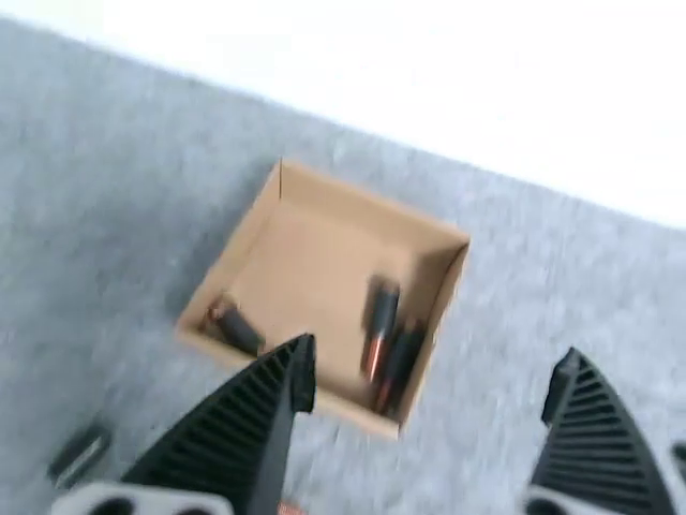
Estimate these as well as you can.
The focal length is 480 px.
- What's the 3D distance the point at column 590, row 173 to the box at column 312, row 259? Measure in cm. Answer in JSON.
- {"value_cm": 24.9}
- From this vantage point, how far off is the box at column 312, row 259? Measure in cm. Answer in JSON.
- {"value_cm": 37.9}
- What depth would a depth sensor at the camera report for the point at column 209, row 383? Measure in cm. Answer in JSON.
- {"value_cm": 33.2}
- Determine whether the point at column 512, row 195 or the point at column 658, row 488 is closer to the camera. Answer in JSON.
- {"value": "point at column 658, row 488"}
